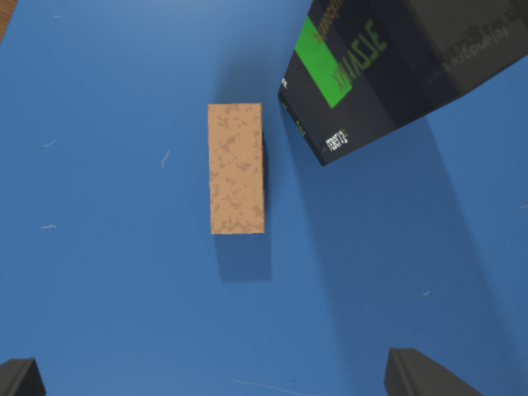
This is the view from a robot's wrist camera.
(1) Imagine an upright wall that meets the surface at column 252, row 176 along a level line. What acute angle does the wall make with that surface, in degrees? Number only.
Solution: 90
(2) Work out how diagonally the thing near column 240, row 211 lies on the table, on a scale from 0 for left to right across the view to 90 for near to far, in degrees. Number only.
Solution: 88
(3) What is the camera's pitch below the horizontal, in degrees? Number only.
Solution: 86
